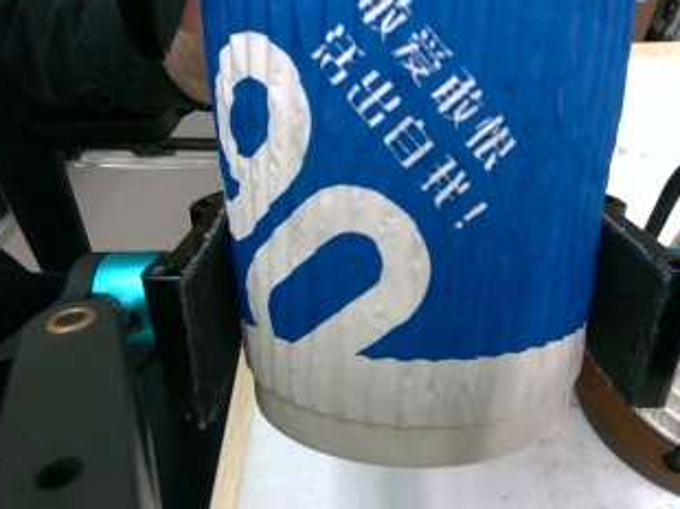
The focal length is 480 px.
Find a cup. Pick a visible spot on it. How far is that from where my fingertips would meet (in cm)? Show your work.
Where the fingertips would meet: at (401, 273), depth: about 11.2 cm
Cup: at (417, 99), depth: about 6.4 cm
Ahead = object depth - fingertip depth = 6.4 - 11.2 = -4.8 cm
Right of the fingertips: about -0.2 cm
Down from the fingertips: about -2.6 cm
Total distance = sqrt(ahead^2 + right^2 + down^2) = sqrt((-4.8)^2 + (-0.2)^2 + (-2.6)^2) = 5.5 cm
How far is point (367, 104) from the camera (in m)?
0.07
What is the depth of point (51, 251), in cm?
44.4
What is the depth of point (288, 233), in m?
0.07
